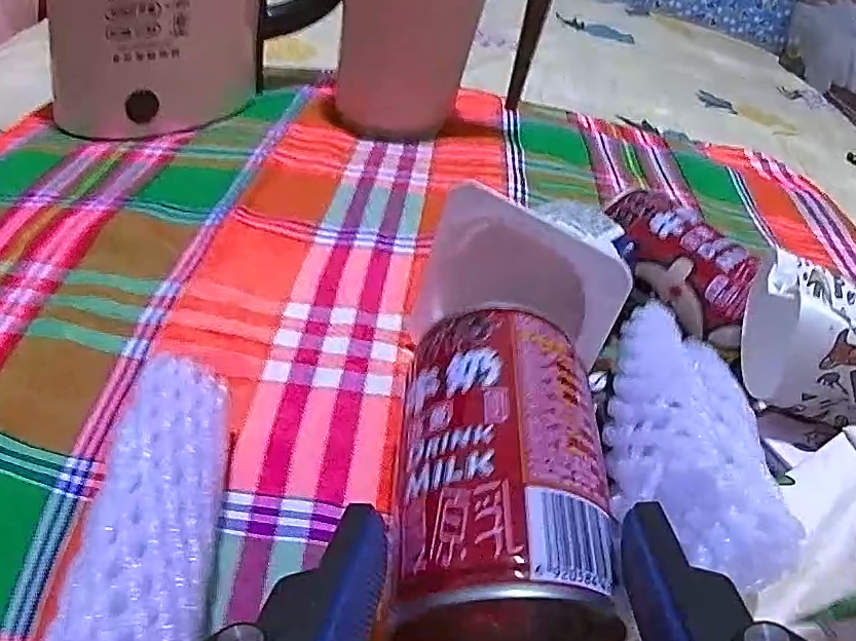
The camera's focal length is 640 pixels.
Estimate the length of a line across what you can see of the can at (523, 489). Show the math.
True size ~ 4.4 cm
Edges: (396, 484), (607, 493)
Size in pixels = sqrt((607 - 396)**2 + (493 - 484)**2) = 211 px
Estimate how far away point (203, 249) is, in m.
0.229
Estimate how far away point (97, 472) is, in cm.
14.8
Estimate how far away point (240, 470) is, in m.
0.163
